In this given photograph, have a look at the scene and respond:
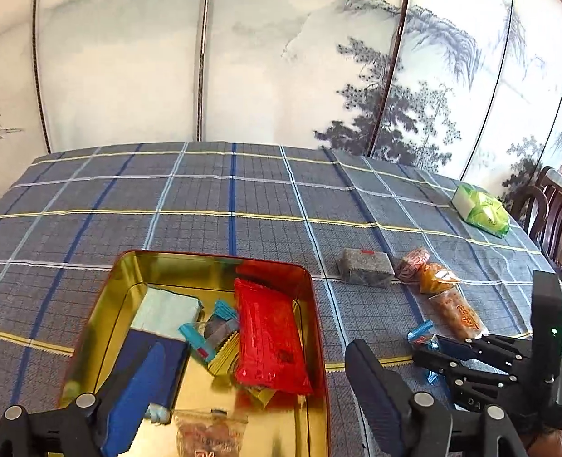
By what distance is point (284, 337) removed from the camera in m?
0.213

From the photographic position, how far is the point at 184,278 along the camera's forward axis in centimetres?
25.2

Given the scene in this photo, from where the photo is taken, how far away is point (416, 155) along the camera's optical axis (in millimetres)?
847

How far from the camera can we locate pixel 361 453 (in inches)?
6.36

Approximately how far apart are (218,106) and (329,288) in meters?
0.587

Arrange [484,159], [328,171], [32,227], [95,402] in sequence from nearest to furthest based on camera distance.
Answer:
[95,402] → [32,227] → [328,171] → [484,159]

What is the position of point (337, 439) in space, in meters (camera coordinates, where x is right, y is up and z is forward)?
(0.049, -0.162, 0.171)

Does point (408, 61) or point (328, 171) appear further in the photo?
point (408, 61)

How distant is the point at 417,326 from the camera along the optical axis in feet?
0.905

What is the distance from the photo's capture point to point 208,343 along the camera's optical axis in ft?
0.663

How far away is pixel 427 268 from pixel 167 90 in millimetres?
701

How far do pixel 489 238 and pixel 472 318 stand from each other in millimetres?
321

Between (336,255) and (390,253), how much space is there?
0.084m

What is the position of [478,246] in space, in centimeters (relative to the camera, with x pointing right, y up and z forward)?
(38.7, -1.8, 44.7)

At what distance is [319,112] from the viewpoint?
724mm

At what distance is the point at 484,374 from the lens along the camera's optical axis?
16.3 centimetres

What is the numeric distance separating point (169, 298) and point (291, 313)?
0.112 meters

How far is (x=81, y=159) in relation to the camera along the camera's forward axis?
47.9 cm

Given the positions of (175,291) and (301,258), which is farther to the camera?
(301,258)

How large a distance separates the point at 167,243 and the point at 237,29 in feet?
1.869

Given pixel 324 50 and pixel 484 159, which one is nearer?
pixel 324 50

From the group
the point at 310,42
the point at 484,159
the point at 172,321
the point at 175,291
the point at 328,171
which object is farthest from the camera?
the point at 484,159

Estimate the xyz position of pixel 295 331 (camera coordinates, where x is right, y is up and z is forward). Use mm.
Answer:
(13, -87, 224)
